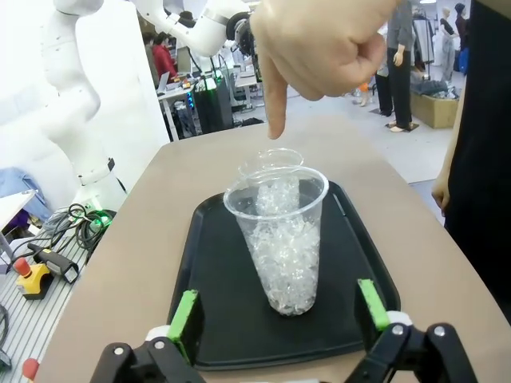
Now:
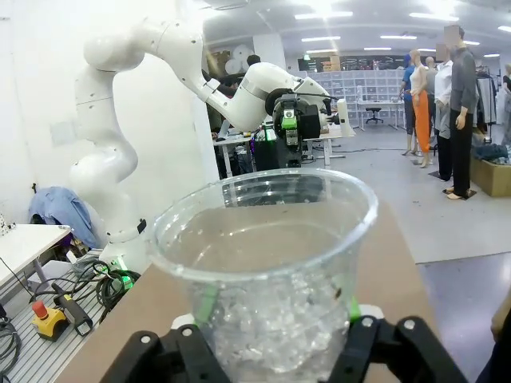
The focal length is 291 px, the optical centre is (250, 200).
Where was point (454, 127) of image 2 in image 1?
[392, 64]
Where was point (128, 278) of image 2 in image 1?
[106, 217]
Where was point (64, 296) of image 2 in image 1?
[43, 251]
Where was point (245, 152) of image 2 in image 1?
[184, 106]
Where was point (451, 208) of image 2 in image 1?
[395, 140]
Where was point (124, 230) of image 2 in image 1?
[95, 170]
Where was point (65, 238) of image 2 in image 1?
[23, 215]
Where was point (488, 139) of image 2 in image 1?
[426, 76]
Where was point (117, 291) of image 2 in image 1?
[97, 231]
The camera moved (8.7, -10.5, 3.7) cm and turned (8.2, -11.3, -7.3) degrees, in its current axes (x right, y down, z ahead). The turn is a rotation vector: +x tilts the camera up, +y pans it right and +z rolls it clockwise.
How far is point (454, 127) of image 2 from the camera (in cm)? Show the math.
Match in image 1: (392, 64)
Lens distortion: too large to triangulate
Depth by eye ≈ 233.6 cm
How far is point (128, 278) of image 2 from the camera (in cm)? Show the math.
Match in image 1: (106, 217)
Lens distortion: too large to triangulate
Depth by eye ≈ 76.1 cm
